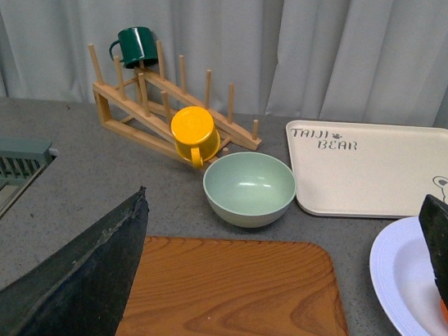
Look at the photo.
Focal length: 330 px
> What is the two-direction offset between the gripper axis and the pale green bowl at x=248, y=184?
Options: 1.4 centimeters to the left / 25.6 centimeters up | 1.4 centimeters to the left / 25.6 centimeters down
1.4 centimeters to the left / 25.6 centimeters down
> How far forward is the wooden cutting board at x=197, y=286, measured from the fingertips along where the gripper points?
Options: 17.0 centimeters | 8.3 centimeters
17.0 centimeters
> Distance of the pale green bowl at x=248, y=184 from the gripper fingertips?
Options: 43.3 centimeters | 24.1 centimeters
43.3 centimeters
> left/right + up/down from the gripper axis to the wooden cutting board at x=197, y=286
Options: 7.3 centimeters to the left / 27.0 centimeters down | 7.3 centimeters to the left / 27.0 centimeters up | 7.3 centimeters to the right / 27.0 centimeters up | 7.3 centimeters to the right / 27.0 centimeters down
7.3 centimeters to the left / 27.0 centimeters down
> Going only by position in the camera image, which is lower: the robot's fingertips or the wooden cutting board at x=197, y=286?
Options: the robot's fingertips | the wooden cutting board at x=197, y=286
the wooden cutting board at x=197, y=286
